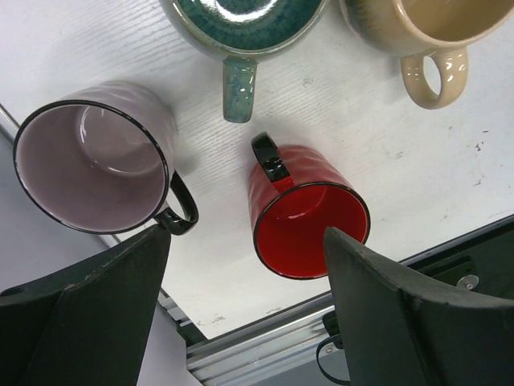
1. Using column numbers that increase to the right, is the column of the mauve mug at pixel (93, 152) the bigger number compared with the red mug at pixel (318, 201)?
no
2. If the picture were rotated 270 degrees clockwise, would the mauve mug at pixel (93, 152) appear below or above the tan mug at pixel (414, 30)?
below
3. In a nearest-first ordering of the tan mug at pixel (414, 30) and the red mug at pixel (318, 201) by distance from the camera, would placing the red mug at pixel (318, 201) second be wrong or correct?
correct
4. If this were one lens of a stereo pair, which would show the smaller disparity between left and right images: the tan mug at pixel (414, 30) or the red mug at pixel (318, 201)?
the red mug
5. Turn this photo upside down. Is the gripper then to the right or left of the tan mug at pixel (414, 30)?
right
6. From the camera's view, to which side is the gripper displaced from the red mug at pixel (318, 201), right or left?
left
